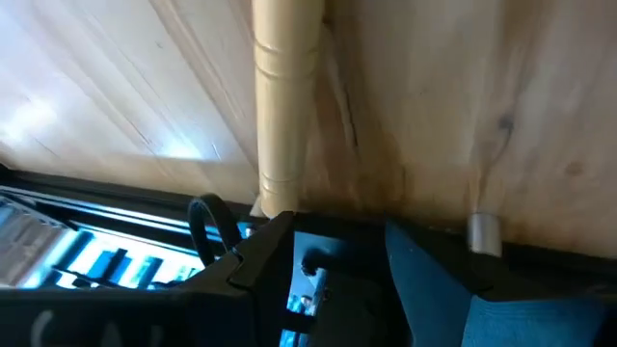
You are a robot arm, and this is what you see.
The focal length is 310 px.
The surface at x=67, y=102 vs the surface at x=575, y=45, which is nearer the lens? surface at x=575, y=45
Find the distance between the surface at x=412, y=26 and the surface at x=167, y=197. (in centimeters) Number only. 19.9
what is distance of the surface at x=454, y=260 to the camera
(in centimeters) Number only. 7.0
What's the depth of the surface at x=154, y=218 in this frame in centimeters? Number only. 22.0
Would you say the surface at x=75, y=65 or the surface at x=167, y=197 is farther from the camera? surface at x=167, y=197
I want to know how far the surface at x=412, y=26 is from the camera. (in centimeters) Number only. 7.6
